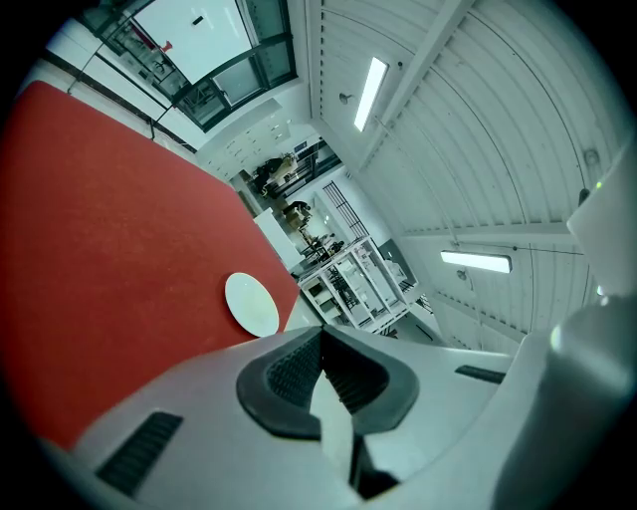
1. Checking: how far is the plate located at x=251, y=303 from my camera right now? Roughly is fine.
around 24 cm
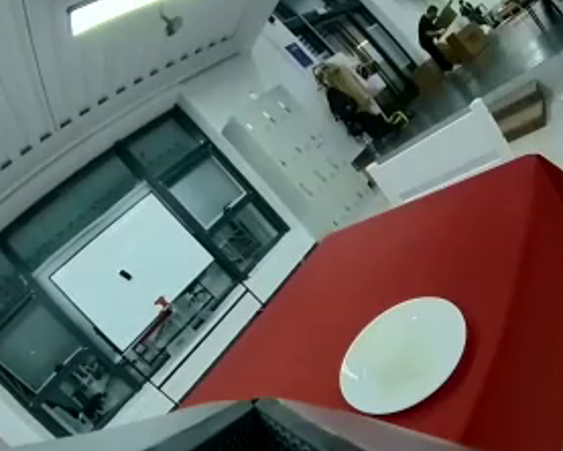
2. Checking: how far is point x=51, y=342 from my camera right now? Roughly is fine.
around 204 cm
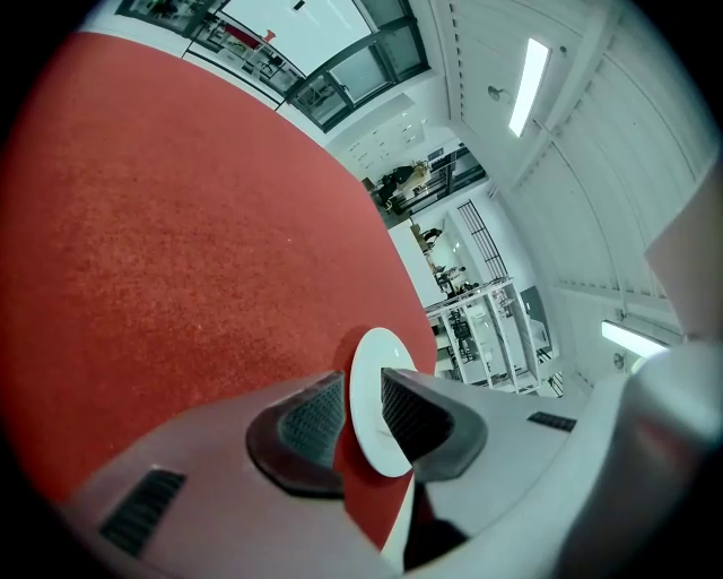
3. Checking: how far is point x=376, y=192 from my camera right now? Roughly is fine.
around 288 cm
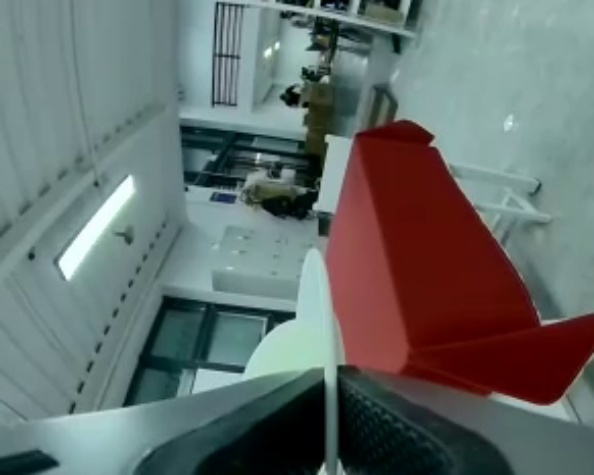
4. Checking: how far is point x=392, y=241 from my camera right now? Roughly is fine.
around 45 cm
